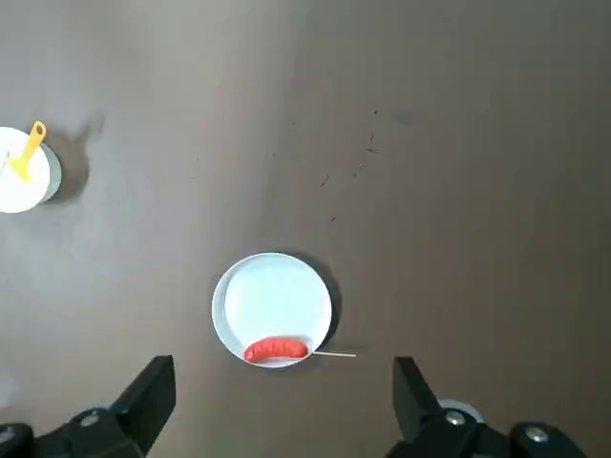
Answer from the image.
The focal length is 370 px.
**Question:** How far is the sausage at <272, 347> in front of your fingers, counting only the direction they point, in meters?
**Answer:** 0.394 meters along the approach axis.

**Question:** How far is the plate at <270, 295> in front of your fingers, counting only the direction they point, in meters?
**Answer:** 0.415 meters along the approach axis.

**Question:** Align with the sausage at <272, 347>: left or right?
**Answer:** That's left.

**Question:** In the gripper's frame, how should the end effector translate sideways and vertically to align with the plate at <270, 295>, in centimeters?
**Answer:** To center the plate at <270, 295> on the tool axis, the gripper moves 5.0 centimeters to the left and 9.5 centimeters down.

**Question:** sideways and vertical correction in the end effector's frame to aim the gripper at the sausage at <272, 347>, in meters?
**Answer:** The sideways and vertical offset from the gripper's axis to the sausage at <272, 347> is 0.046 meters to the left and 0.172 meters down.

